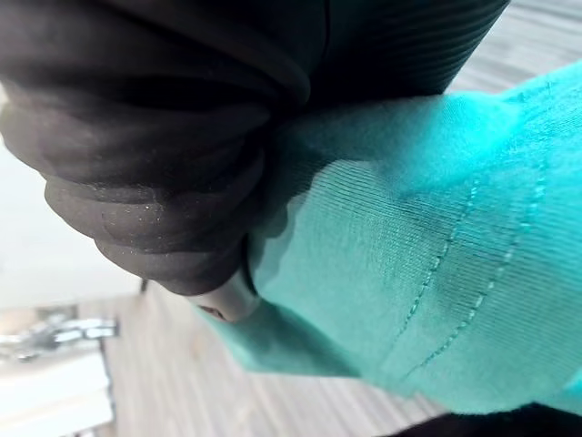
1. Tell me how far into the scene the spot at column 407, row 194 sits, measured from the camera. In mm, please. Use a full sentence.
The range from the camera to the spot at column 407, row 194 is 58 mm.
2. What is the distance between the camera and the spot at column 71, row 149 (mm)? Use a full sentence.
Seen from the camera, the spot at column 71, row 149 lies at a depth of 48 mm.
3. Along the viewing direction, how far away is the spot at column 326, row 418 (mm)? Use a full sentence.
Looking through the camera, the spot at column 326, row 418 is about 847 mm away.
4. Work out how far the spot at column 344, row 160 is from the camera's viewpoint. In mm, please. Use a full sentence.
The spot at column 344, row 160 sits 62 mm from the camera.
5. What distance is the spot at column 513, row 360 from the camera at (mm)? Use a full sentence.
In this image, the depth of the spot at column 513, row 360 is roughly 63 mm.
6. Tell me the distance between the spot at column 163, row 237 and the spot at column 71, row 149. In mm, please. Use a full sentence.
The distance from the spot at column 163, row 237 to the spot at column 71, row 149 is 22 mm.
